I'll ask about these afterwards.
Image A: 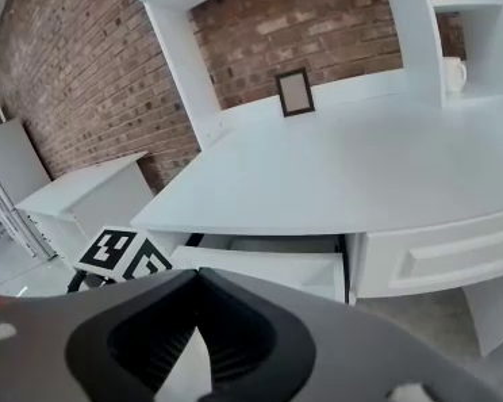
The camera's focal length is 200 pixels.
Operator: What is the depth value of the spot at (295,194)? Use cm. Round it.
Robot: 32
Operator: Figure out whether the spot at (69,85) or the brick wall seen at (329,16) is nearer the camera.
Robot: brick wall seen at (329,16)
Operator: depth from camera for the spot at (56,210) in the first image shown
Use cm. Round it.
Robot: 59
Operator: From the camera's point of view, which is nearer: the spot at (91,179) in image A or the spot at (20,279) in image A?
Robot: spot at (91,179) in image A
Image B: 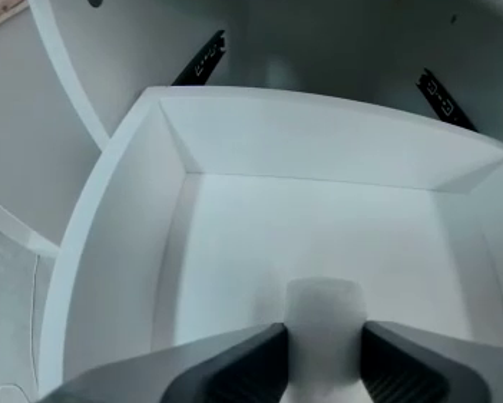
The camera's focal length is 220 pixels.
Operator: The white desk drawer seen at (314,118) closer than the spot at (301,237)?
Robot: yep
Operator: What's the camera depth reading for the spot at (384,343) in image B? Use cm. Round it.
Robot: 7
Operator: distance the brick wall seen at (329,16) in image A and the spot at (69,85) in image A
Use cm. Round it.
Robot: 151
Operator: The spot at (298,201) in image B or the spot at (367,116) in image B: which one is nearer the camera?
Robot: spot at (367,116) in image B
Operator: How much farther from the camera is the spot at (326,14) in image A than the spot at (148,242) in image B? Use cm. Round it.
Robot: 39
